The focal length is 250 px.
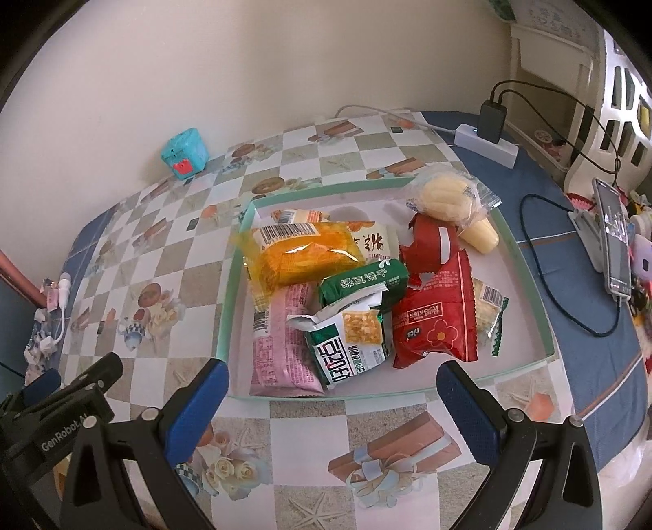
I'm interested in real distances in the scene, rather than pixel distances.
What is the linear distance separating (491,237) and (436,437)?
0.20 metres

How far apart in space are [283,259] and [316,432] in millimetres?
143

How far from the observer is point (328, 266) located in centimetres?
20.6

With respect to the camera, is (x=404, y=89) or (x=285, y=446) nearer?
(x=285, y=446)

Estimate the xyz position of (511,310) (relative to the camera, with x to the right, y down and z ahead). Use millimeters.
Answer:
(177, 22, 199)

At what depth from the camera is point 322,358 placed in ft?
0.56

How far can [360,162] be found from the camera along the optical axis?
0.35 metres

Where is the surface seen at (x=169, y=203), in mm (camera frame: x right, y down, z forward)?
(-325, -170, 411)

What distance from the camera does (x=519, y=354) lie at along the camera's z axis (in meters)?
0.18

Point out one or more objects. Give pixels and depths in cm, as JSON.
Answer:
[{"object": "glossy red foil packet", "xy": [438, 322], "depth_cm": 14.5}, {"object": "shallow green-rimmed white tray", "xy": [234, 302], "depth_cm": 25.6}, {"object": "overlapping green-and-white biscuit pack", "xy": [351, 343], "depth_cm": 17.0}]

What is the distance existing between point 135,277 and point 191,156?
26.8 centimetres

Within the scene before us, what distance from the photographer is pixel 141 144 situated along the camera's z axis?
403mm

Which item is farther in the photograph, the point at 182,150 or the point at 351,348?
the point at 182,150

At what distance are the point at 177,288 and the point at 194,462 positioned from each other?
0.711 feet

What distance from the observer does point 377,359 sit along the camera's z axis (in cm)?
18.0

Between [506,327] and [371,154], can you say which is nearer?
[506,327]

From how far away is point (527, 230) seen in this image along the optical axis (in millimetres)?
243

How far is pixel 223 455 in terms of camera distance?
17.8 centimetres
